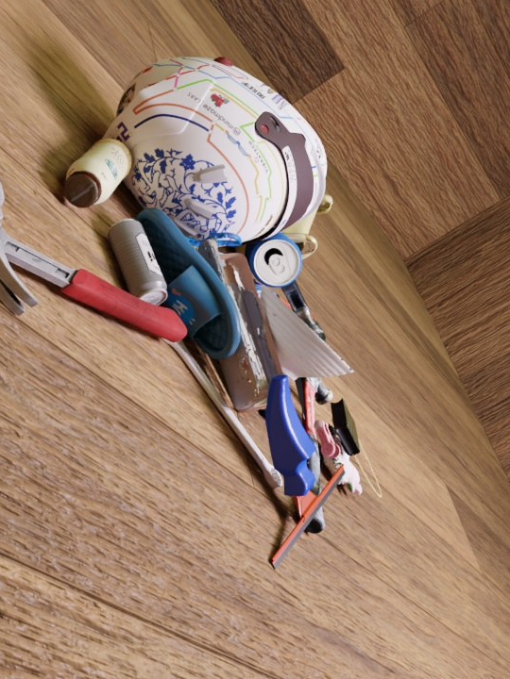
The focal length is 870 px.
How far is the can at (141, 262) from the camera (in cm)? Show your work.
Edge pixels: (121, 220), (156, 305)
Real span ≈ 11.0 cm
Span in the image = sqrt((156 - 121)^2 + (305 - 220)^2) = 92 px
Distance = focal length * real span / span in the image = 870 * 11.0 / 92 = 104.0 cm
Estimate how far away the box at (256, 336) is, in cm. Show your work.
Edge pixels: (213, 239), (251, 409)
Real span ≈ 22.6 cm
Span in the image = sqrt((251 - 213)^2 + (409 - 239)^2) = 174 px
Distance = focal length * real span / span in the image = 870 * 22.6 / 174 = 113.0 cm
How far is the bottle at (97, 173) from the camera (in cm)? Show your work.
Edge pixels: (125, 145), (68, 202)
Real span ≈ 9.8 cm
Span in the image = sqrt((125 - 68)^2 + (202 - 145)^2) = 81 px
Distance = focal length * real span / span in the image = 870 * 9.8 / 81 = 105.3 cm
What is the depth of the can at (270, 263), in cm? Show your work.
Edge pixels: (251, 271), (301, 252)
Real span ≈ 8.4 cm
Span in the image = sqrt((301 - 251)^2 + (271 - 252)^2) = 53 px
Distance = focal length * real span / span in the image = 870 * 8.4 / 53 = 137.9 cm
